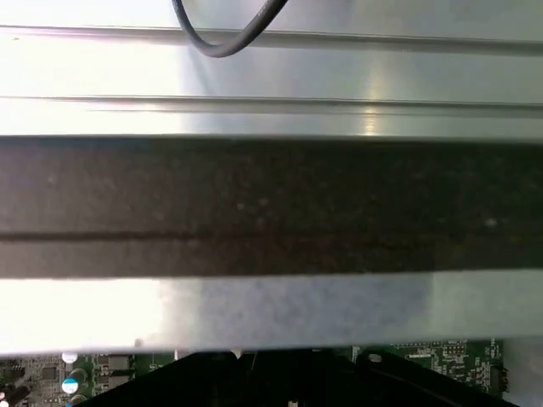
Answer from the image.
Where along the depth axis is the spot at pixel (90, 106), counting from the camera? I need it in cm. 22.2 cm
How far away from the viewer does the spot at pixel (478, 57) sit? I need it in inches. 9.0 in
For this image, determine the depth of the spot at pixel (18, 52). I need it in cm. 20.6 cm
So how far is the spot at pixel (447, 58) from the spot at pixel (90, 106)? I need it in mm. 239 mm
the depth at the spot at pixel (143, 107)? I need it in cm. 22.5 cm
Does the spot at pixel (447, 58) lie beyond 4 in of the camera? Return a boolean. true
